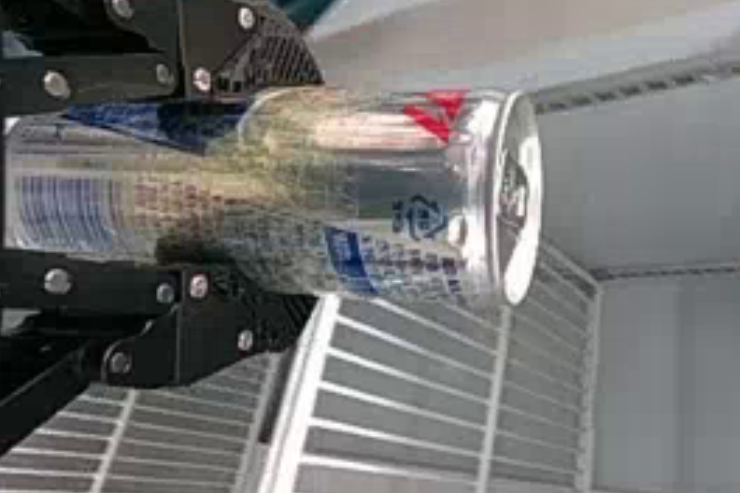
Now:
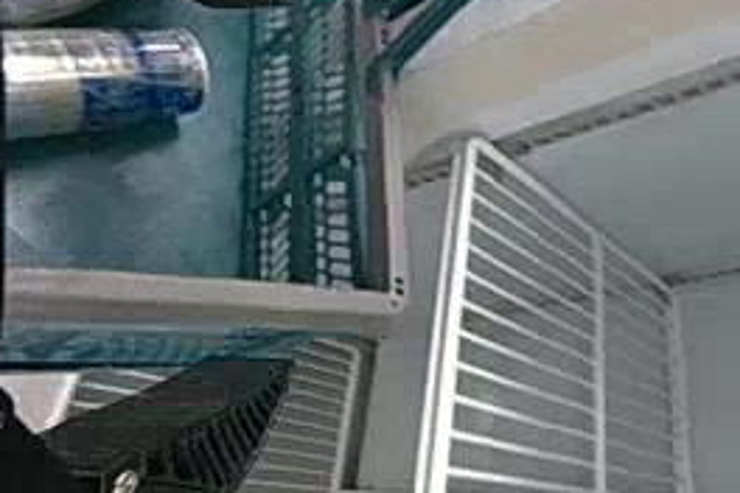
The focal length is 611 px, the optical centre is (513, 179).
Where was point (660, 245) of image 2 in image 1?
[583, 239]
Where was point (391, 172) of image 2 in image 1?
hidden
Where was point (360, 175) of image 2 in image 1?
hidden
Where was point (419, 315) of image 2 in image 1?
hidden
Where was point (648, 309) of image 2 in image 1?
[568, 302]
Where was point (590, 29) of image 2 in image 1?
[496, 21]
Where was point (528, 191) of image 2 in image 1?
hidden
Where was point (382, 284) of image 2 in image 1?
moved
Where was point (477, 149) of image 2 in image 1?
hidden
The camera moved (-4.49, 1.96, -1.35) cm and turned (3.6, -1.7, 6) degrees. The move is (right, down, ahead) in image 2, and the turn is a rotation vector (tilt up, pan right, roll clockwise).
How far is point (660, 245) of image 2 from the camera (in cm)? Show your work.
Match in image 1: (583, 239)
Lens distortion: small
Without the rotation = (583, 239) rotated by (-3.6, 1.7, -6) degrees = (610, 270)
Shift in x = 610 − 660 = -50 px
Pixels from centre = 610 − 513 = 97 px
Depth = (focal length × move right − pixels from centre × move ahead) ÷ shift = (611 × (-4.49) − 97 × (-1.35)) ÷ (-50) = (-2743.39 − (-130.95)) ÷ (-50) = -2612.44 ÷ (-50) = 52.2 cm
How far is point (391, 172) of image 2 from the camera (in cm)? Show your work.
Match in image 1: hidden, so can't triangulate
Depth ≈ 28.5 cm
